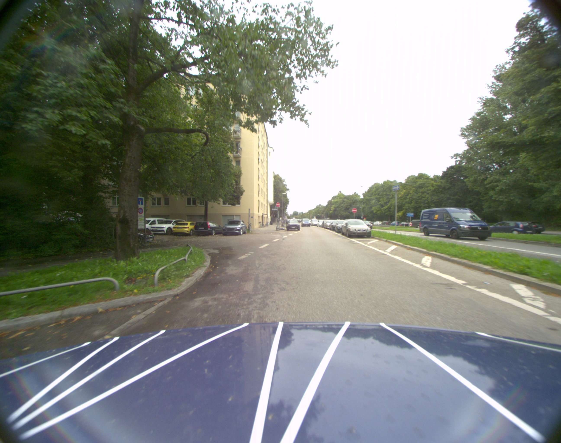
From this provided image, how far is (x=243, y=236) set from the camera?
18.8 m

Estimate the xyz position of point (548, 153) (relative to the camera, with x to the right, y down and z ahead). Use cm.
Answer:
(1664, -441, 1228)

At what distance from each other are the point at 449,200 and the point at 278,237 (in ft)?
160

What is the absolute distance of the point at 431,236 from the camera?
17.8 m

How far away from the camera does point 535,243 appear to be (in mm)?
12059

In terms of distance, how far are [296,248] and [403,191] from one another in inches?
2805

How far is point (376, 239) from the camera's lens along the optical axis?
14490 mm

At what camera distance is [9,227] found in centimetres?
729

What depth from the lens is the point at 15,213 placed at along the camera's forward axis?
7.43 meters

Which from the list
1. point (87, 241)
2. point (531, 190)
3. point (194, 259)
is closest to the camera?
point (194, 259)

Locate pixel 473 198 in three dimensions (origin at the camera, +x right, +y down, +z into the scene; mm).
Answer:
(41731, -5391, 42776)

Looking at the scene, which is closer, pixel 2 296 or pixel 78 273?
pixel 2 296

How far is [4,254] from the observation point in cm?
800

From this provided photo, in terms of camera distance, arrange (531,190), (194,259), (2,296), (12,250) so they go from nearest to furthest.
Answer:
1. (2,296)
2. (194,259)
3. (12,250)
4. (531,190)

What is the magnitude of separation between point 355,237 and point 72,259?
1655 centimetres

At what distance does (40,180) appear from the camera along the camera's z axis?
25.8ft

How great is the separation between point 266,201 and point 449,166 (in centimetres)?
4482

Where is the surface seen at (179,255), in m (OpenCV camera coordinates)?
(-3.89, 1.23, 7.54)

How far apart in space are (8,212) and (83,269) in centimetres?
582

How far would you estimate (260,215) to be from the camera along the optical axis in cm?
3635

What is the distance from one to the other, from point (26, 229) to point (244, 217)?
22725mm

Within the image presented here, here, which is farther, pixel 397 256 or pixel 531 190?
pixel 531 190

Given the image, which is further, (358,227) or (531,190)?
(531,190)
